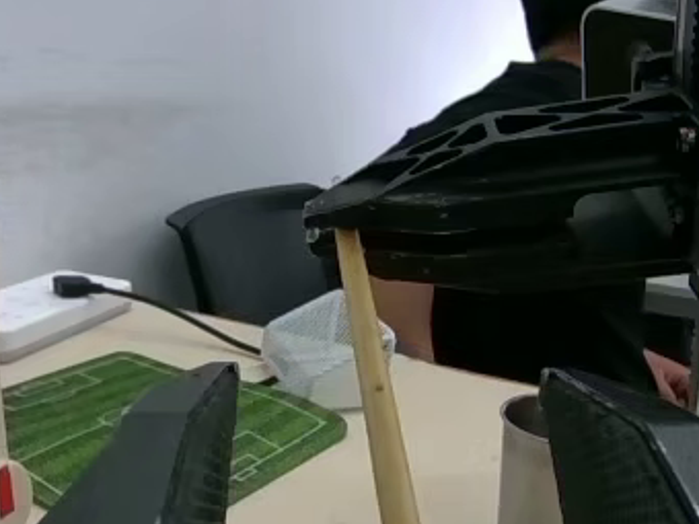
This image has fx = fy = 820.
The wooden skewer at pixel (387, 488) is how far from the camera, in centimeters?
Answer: 10.6 cm.
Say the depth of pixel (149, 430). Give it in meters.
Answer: 0.077 m.
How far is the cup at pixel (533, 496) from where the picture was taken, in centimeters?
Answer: 38.6 cm.
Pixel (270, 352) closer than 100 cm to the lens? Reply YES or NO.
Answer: YES.
